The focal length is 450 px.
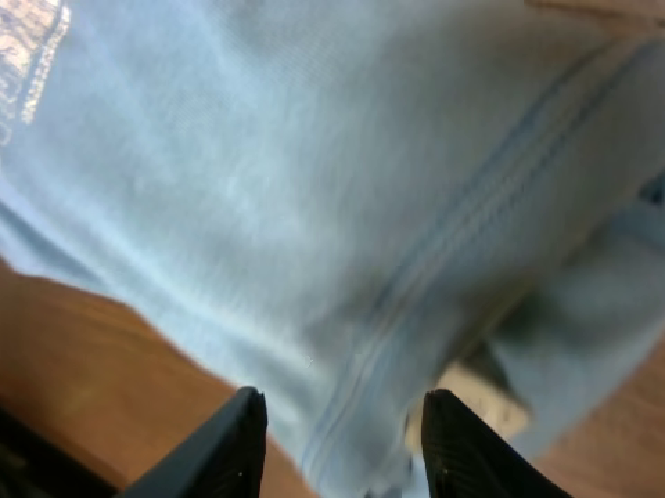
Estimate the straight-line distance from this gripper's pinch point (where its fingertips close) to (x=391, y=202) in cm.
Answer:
4.9

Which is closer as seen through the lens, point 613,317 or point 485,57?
point 485,57

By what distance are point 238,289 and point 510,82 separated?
89mm

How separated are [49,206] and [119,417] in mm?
185

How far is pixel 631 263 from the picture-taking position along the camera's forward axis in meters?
0.119

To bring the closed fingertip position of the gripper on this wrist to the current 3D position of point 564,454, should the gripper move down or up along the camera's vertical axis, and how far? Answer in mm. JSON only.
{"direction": "down", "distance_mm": 37}

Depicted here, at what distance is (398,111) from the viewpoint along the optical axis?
104 mm

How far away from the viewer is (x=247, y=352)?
0.464 feet

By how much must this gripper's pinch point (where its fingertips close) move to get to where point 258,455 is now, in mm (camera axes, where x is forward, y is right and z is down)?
(-3, -17, 8)

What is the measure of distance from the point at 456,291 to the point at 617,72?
0.203ft

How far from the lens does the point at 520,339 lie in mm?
128

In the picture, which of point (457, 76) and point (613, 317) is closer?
point (457, 76)

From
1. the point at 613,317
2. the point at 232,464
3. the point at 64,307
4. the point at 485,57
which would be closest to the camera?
the point at 232,464

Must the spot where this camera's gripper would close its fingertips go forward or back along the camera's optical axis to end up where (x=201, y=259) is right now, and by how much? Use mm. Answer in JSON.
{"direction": "forward", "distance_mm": 36}

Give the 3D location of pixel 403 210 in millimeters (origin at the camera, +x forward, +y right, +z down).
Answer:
(109, 17, -9)

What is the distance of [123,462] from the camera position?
299mm

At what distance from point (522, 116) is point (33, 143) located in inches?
5.60

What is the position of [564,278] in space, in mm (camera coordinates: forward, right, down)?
(122, 64, 8)

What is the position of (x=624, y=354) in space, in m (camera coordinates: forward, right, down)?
(0.129, 0.085, 0.031)

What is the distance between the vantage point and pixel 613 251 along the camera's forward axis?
119 mm

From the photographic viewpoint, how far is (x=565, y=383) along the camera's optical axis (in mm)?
132

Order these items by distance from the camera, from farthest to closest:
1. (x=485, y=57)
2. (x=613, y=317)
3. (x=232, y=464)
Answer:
(x=613, y=317) → (x=485, y=57) → (x=232, y=464)

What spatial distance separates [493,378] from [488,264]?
3.9 cm

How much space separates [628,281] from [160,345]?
0.692 ft

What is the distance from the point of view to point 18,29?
132mm

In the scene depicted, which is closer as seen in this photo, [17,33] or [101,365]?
[17,33]

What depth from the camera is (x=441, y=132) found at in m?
0.103
